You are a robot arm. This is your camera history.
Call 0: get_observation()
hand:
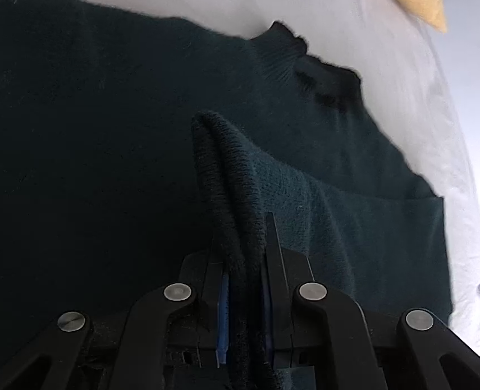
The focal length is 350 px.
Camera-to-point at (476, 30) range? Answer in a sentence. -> I'd estimate 1513 mm.
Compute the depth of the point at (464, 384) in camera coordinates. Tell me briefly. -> Close to 56 mm.
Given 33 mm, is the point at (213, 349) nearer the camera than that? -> no
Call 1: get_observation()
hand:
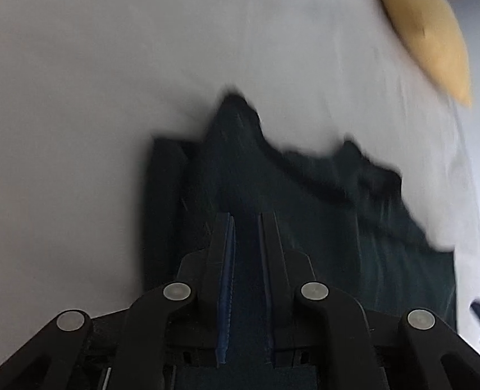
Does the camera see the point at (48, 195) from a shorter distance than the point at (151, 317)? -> no
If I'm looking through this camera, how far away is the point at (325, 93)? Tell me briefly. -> Looks like 337 mm.
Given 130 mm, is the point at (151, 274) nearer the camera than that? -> no
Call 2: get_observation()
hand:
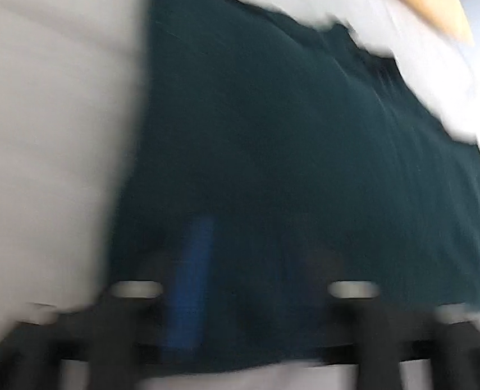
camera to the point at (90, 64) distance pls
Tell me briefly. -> About 176 mm from the camera.
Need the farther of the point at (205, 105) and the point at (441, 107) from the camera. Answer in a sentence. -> The more distant is the point at (441, 107).
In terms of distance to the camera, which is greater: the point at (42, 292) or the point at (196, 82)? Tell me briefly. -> The point at (196, 82), by depth.
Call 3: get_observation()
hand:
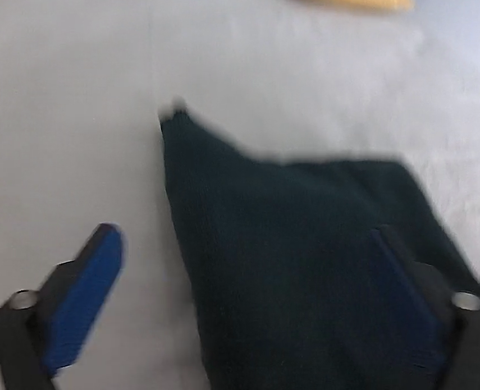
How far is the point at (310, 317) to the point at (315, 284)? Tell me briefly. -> About 27 mm.
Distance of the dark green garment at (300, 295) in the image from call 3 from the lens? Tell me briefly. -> Around 246 mm.
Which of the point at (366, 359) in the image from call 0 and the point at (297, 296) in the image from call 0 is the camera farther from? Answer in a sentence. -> The point at (297, 296) in the image from call 0 is the more distant one.
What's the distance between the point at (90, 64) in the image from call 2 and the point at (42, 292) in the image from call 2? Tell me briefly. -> Looks like 126 mm.
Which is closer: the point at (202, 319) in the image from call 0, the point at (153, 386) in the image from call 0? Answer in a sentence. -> It's the point at (153, 386) in the image from call 0.
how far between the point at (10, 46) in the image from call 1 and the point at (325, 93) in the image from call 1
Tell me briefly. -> Looks like 288 mm.
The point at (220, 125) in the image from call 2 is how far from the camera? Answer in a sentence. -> It's about 198 mm away.
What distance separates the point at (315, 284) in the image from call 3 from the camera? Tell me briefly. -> Estimated at 252 mm.
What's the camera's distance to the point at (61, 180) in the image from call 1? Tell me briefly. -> Close to 143 mm.
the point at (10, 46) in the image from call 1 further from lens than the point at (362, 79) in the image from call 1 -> no
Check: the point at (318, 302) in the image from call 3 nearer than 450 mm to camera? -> yes
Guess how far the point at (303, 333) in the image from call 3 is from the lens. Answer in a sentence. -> I'd estimate 228 mm.
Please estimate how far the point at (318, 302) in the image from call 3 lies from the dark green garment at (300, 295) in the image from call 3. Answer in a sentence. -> That's roughly 15 mm.
